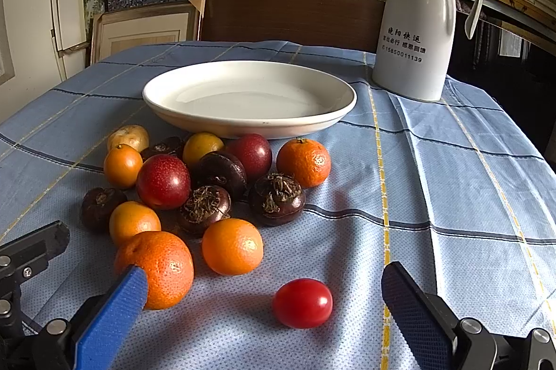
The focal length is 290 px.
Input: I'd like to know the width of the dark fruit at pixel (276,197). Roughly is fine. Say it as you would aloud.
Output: Forty millimetres.
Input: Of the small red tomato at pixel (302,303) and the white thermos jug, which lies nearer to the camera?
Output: The small red tomato.
